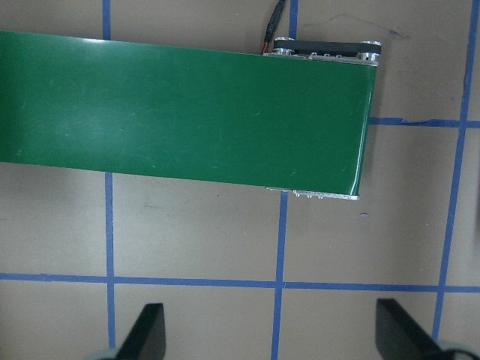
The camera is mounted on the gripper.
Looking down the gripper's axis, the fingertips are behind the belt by 25.4 cm.
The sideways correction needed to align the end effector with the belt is 8.4 cm to the left.
